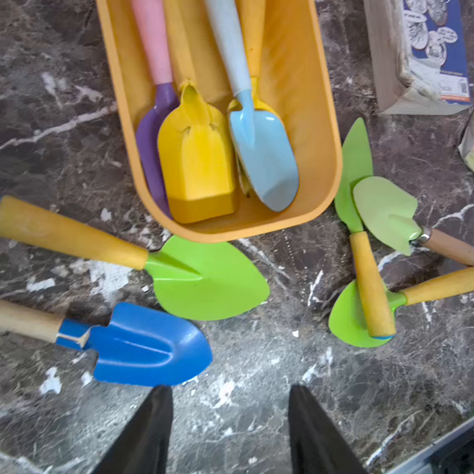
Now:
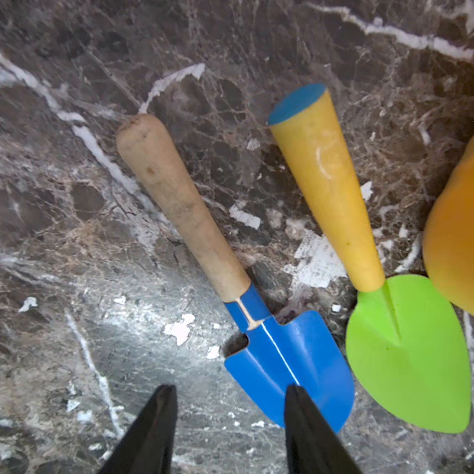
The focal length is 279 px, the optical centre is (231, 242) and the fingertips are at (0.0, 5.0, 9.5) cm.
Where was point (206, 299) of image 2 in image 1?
[54, 350]
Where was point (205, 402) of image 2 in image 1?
[108, 413]
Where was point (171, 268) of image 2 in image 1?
[15, 351]
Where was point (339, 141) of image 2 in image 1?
[34, 213]
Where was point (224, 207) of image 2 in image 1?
[22, 289]
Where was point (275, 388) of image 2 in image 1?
[144, 367]
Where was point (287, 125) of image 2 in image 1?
out of view
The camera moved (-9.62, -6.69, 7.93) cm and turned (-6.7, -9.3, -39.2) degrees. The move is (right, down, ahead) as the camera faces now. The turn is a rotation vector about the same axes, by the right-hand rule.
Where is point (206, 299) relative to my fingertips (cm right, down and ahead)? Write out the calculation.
In image 1: (54, 350)
Lens distortion: small
With the camera's turn undone = (54, 350) rotated by (6.7, 9.3, 39.2) degrees = (97, 202)
Disparity in x = 97 − 206 = -109 px
Pixels from centre = 97 − 231 = -134 px
Depth = (focal length × move right − pixels from centre × move ahead) / disparity = (279 × (-9.62) − (-134) × 7.93) / (-109) = (-2683.98 − (-1062.62)) / (-109) = -1621.36 / (-109) = 14.9 cm
Right of the camera = (x − centre x) × depth / focal length = (206 − 231) × 14.9 / 279 = -1.3 cm
Down from the camera = (y − centre y) × depth / focal length = (299 − 242) × 14.9 / 279 = 3.0 cm
From the fingertips = (right, down, depth) − fingertips = (-1.3, 3.0, 14.9) − (0.0, 5.0, 9.5) = (-1.3, -2.0, 5.4) cm
Between the fingers? no
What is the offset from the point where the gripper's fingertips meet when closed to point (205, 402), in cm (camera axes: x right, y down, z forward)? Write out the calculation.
In image 1: (108, 413)
Lens distortion: small
With the camera's turn undone = (108, 413) rotated by (6.7, 9.3, 39.2) degrees = (100, 276)
Disparity in y = 276 − 402 = -126 px
Pixels from centre = 276 − 242 = 34 px
Depth = (focal length × move down − pixels from centre × move ahead) / disparity = (279 × (-6.69) − 34 × 7.93) / (-126) = (-1866.51 − 269.62) / (-126) = -2136.13 / (-126) = 17.0 cm
Right of the camera ≈ -1.5 cm
Down from the camera ≈ 9.1 cm
From the fingertips = (right, down, depth) − fingertips = (-1.5, 9.1, 17.0) − (0.0, 5.0, 9.5) = (-1.5, 4.1, 7.5) cm
Between the fingers? no
